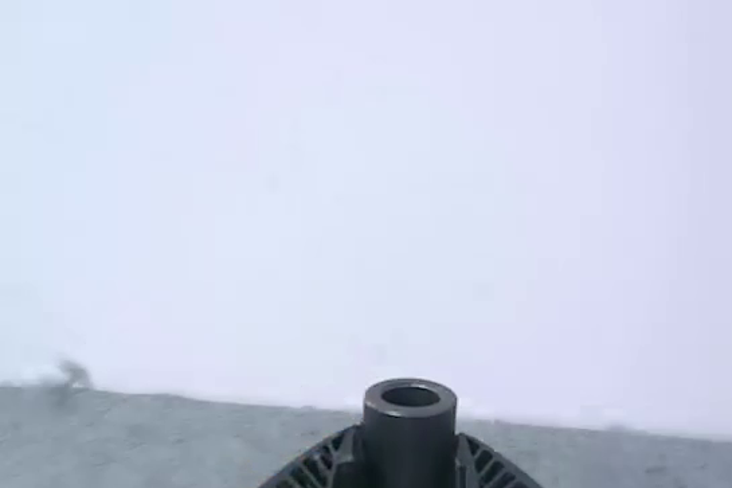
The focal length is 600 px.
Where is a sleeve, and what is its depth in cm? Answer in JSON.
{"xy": [410, 484], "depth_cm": 10.8}
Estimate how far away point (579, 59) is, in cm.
27.6
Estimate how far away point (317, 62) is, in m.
0.304
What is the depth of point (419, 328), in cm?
34.6
